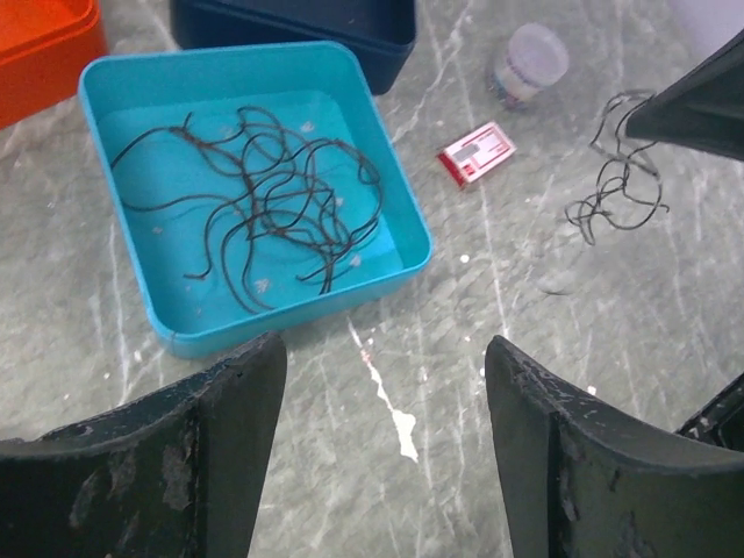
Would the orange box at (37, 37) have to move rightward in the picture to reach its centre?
Yes

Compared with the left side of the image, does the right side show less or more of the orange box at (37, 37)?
Less

